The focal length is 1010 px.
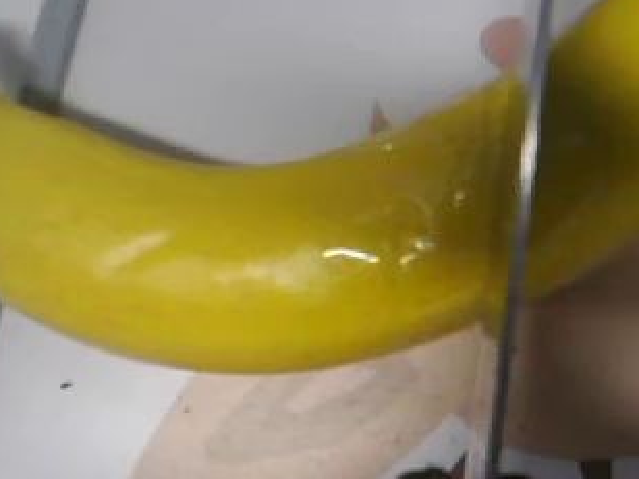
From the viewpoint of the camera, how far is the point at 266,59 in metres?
0.179

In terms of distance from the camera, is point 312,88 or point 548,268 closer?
point 548,268

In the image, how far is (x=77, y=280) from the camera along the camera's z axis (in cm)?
14.9

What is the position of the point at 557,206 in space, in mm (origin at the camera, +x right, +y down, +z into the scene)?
(33, -5, 141)

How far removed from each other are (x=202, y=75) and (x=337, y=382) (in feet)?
0.189

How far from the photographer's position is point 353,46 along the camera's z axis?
0.178 m

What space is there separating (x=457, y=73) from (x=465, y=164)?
1.54 inches

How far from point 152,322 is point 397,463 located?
0.048 metres

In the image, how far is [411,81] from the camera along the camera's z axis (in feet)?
0.577

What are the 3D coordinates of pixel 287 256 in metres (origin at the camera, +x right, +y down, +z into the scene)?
(-0.004, 0.002, 0.142)

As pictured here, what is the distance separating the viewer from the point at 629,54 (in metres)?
0.139

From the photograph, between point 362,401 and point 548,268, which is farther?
point 362,401

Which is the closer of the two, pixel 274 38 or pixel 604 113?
pixel 604 113

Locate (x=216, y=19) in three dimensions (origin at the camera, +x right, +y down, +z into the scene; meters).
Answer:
(-0.017, -0.038, 0.181)

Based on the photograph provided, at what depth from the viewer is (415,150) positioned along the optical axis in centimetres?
14.3

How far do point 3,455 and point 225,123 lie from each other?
0.066m

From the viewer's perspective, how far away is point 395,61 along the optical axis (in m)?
0.176

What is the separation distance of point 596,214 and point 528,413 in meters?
0.040

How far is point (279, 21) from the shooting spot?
0.180 metres

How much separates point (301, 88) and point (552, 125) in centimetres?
5.3

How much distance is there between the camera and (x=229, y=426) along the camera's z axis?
17.1 cm
